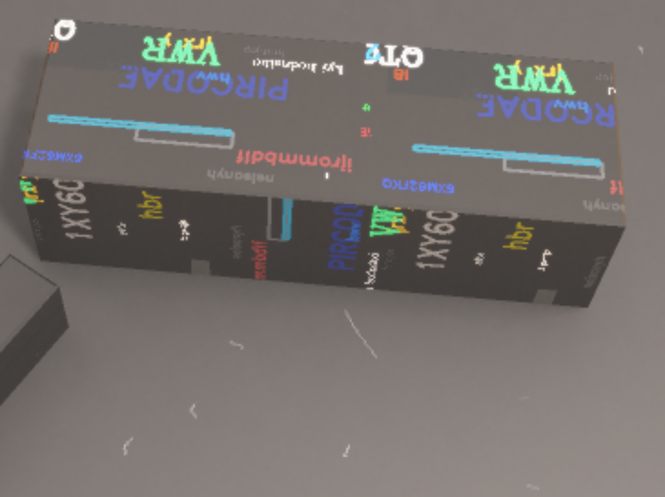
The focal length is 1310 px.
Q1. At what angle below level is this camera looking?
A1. 60 degrees

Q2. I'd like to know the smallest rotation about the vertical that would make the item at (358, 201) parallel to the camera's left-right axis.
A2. 4 degrees

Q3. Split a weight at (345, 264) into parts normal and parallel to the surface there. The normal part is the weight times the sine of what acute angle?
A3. 0 degrees

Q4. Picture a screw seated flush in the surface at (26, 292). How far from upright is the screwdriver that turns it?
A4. 0 degrees

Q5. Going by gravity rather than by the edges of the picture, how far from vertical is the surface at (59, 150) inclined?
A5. 90 degrees

